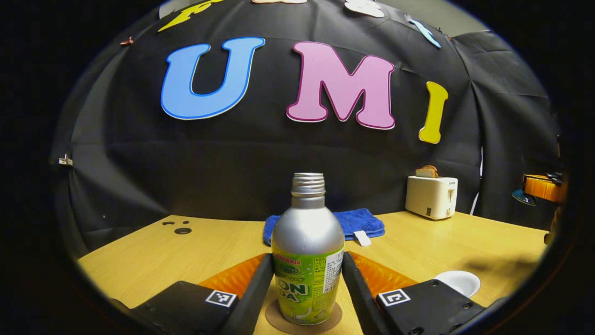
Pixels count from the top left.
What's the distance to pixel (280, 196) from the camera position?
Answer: about 50.2 cm
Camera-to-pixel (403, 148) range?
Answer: about 54.6 cm
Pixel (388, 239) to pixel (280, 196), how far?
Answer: about 33.4 cm
